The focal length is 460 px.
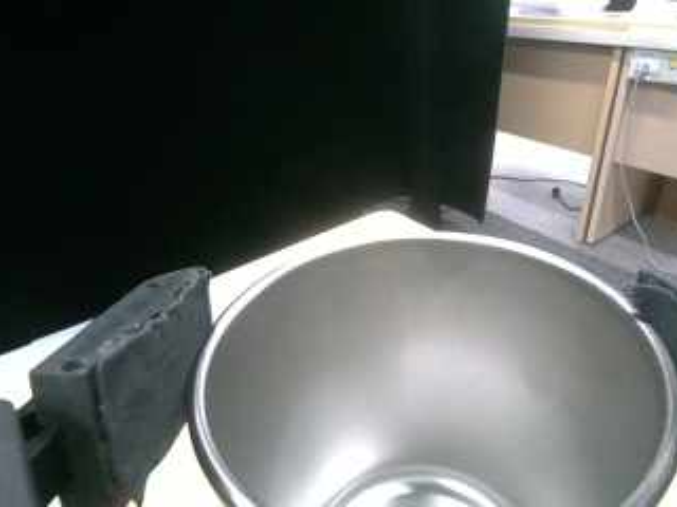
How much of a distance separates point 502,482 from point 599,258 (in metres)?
1.745

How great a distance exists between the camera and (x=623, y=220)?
1700mm

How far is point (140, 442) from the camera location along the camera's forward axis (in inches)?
2.82

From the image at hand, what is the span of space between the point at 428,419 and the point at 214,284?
0.409 m

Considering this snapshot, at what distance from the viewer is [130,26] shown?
2.396 feet

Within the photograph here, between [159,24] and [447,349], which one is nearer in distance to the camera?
[447,349]

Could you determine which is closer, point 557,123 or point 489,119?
point 489,119

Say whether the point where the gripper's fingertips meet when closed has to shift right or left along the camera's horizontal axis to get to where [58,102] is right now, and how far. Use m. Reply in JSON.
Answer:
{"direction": "left", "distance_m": 0.430}

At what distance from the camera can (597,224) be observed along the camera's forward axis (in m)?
1.622

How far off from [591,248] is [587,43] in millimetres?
721

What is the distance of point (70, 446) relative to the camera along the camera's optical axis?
0.064 metres

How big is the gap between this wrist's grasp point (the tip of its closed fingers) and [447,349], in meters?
0.024

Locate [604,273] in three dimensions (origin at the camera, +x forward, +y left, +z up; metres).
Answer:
(1.529, -0.926, -0.070)

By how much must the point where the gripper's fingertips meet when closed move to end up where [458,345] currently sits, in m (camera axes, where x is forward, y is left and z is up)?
(0.010, -0.015, -0.016)

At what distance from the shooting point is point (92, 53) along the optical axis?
0.711 meters

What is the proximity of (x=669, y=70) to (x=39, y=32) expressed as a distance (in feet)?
4.959

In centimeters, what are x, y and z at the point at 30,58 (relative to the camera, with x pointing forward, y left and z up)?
(66.6, 42.5, 27.1)

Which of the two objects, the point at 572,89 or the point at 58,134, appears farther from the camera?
the point at 572,89

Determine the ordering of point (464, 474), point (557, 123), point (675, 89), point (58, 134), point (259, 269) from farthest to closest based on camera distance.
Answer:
point (557, 123)
point (675, 89)
point (58, 134)
point (259, 269)
point (464, 474)

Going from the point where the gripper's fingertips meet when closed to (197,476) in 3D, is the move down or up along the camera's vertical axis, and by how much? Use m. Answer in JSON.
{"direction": "down", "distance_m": 0.141}

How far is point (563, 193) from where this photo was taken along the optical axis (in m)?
2.047

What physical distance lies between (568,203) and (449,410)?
209.7 cm

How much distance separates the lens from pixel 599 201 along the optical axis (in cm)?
155.8

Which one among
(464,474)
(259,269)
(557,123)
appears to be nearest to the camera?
(464,474)

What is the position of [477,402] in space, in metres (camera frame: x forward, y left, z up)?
(0.119, -0.037, -0.040)

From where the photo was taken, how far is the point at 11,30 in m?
0.641
